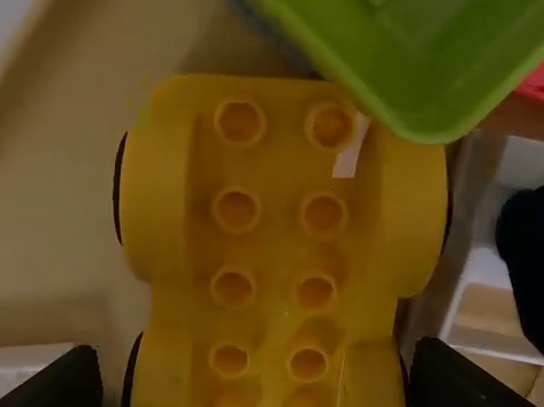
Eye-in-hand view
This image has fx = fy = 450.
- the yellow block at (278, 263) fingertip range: 2.8 cm
